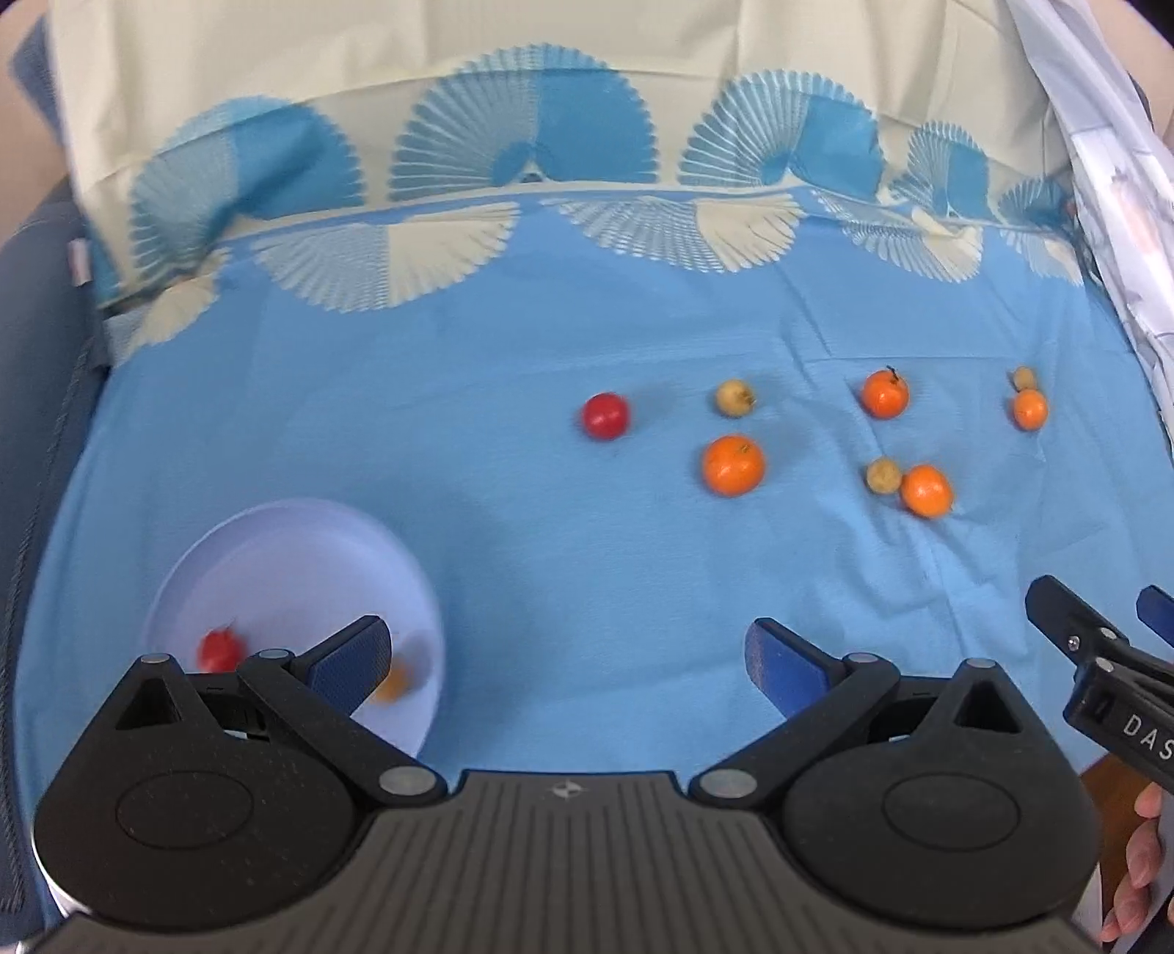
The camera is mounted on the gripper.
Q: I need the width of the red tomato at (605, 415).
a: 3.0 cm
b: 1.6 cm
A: a
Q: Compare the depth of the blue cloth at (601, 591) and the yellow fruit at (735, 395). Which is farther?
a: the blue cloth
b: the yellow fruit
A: b
